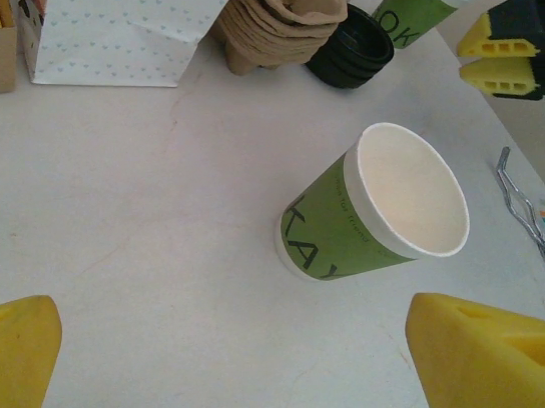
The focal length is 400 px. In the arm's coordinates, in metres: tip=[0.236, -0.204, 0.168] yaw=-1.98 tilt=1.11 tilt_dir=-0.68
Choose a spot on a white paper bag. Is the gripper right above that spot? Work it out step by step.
White paper bag: at (119, 4)
Going straight down, the gripper lands at: (98, 378)
Offset right in the picture ≈ -0.038 m, after correcting for the viewing angle (in raw pixels, the point is right of the landing spot)
Offset up in the picture ≈ 0.195 m
Picture right, in the arm's axes = (cos(yaw), sin(yaw)) = (cos(-1.98), sin(-1.98)) = (-0.398, -0.917)
Picture up, in the arm's axes = (-sin(yaw), cos(yaw)) = (0.917, -0.398)
Move = offset right * picture right + offset up * picture up = -0.038 * (-0.398, -0.917) + 0.195 * (0.917, -0.398) = (0.194, -0.043) m
Target = tip + move = (0.236, -0.204) + (0.194, -0.043) = (0.430, -0.247) m
Distance to move = sqrt(0.194^2 + (-0.043)^2) = 0.199 m
Lined up (within 0.02 m)? 0.199 >= 0.02, so no
